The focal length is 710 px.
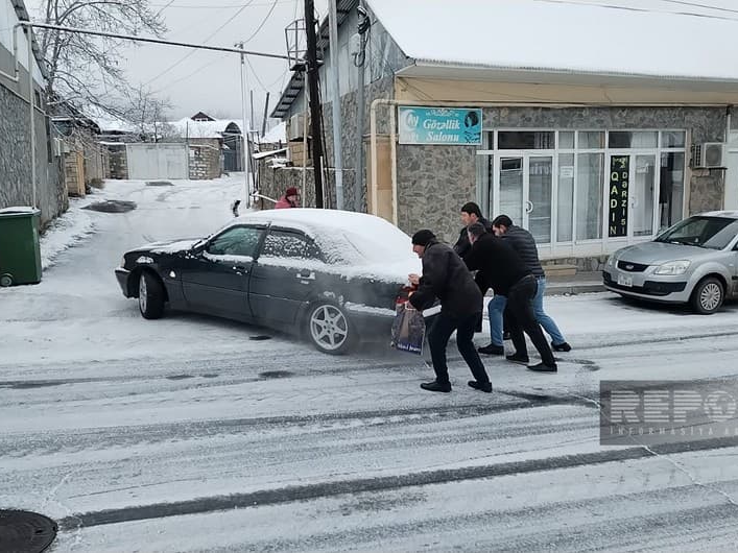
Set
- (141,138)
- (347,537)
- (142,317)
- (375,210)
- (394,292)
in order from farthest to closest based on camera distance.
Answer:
(141,138), (375,210), (142,317), (394,292), (347,537)

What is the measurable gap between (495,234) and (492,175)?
244 inches

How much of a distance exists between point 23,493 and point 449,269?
11.9 feet

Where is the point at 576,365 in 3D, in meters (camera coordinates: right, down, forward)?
(2.19, 0.94, 7.40)

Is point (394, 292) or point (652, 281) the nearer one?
point (394, 292)

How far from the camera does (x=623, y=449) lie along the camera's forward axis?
509 centimetres

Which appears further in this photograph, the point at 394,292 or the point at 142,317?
the point at 142,317

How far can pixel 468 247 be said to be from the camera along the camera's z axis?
7985 mm

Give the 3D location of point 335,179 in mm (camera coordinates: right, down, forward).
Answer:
(-679, -1970, 14440)

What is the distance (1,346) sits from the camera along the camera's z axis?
8.02 metres

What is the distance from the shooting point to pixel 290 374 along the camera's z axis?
6.98m

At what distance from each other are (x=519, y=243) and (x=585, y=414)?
2.33 metres

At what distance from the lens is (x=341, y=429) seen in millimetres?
5467

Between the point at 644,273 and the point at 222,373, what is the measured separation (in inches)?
260

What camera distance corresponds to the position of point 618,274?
1093 centimetres

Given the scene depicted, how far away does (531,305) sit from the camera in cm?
739

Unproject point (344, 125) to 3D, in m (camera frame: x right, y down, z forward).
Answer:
(-0.53, -3.36, 15.75)

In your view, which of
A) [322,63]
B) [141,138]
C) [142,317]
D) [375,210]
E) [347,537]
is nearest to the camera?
[347,537]

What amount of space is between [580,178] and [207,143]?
145ft

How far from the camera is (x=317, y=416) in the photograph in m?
5.76

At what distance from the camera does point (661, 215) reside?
49.6 feet

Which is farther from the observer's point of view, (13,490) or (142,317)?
(142,317)

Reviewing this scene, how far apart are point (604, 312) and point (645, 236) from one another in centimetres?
527
